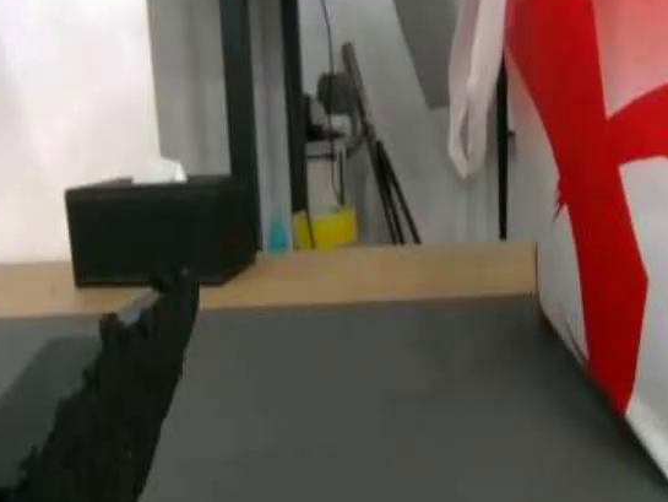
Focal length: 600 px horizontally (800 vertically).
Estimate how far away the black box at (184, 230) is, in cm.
71.9
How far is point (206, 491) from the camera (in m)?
0.335
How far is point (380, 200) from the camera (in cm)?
278.1
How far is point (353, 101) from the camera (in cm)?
247.9
